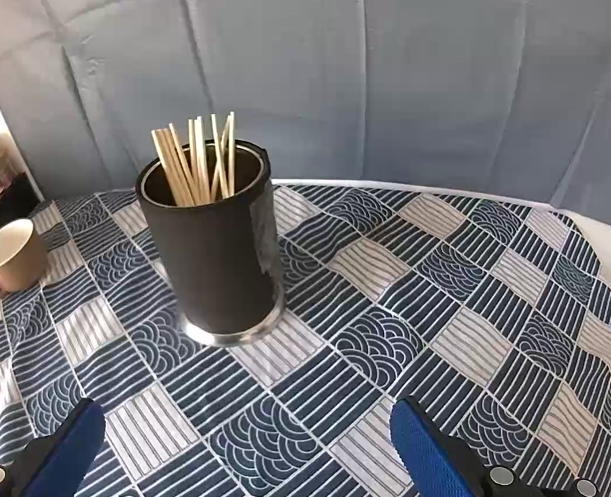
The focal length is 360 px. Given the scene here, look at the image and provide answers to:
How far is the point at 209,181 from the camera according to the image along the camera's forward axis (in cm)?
30.6

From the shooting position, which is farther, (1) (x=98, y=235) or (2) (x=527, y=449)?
(1) (x=98, y=235)

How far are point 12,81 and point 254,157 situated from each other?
1.519 feet

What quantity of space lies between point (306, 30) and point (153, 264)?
1.122 ft

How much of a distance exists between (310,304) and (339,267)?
0.06m

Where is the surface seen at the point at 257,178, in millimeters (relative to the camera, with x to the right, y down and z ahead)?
(-33, -50, 250)

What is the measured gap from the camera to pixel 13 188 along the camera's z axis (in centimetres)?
47.4

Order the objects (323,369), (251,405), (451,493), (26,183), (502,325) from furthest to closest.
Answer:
(26,183), (502,325), (323,369), (251,405), (451,493)

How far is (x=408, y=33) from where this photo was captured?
35.7cm

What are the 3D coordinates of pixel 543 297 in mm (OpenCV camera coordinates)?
(308, 47, 379)

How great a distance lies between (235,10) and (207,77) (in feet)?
0.33

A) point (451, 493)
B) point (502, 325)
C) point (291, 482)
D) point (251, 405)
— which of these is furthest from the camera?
point (502, 325)

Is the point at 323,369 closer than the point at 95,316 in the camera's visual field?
Yes

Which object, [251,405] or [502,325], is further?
[502,325]

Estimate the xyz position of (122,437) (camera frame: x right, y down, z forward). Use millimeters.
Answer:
(-160, 166, 253)

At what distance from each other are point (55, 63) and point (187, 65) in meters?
0.21

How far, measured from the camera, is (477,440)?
25.9 centimetres

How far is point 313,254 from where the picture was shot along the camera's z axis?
1.382ft

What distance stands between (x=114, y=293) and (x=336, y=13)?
42.1cm

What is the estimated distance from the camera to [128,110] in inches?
17.23

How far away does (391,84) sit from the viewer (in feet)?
1.34

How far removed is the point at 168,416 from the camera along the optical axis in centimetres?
27.3

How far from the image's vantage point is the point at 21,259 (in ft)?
1.14
